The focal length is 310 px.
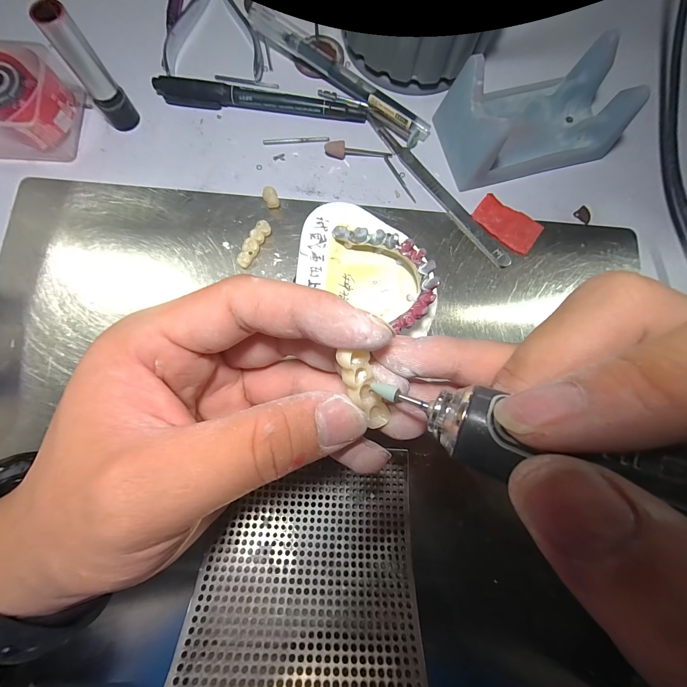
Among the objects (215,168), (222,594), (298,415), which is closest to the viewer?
(298,415)

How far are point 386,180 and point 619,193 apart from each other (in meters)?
0.163

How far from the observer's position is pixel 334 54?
221mm

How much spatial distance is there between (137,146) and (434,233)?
0.205m

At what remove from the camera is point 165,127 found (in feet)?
0.682

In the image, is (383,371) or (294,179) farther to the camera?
(294,179)

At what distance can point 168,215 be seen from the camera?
0.636 feet

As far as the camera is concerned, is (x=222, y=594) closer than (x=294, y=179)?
Yes

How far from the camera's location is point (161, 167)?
203mm

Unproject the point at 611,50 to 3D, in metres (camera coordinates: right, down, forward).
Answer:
(0.161, -0.177, 0.186)

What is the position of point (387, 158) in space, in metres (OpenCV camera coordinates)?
(0.030, -0.125, 0.208)

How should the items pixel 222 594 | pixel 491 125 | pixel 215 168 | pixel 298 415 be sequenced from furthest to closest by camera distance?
1. pixel 215 168
2. pixel 491 125
3. pixel 222 594
4. pixel 298 415

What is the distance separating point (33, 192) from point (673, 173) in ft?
1.368

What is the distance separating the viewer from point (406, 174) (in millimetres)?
207

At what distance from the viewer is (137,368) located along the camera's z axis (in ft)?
0.308

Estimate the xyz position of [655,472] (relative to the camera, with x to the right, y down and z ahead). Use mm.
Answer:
(58, 24, 57)

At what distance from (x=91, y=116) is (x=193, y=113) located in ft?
0.221

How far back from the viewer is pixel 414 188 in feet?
0.676

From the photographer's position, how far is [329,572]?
0.470 ft

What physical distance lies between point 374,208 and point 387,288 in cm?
8.3

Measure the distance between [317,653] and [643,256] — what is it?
0.950 feet

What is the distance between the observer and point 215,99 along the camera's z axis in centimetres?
20.6

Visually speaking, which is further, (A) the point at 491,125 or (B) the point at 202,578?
(A) the point at 491,125
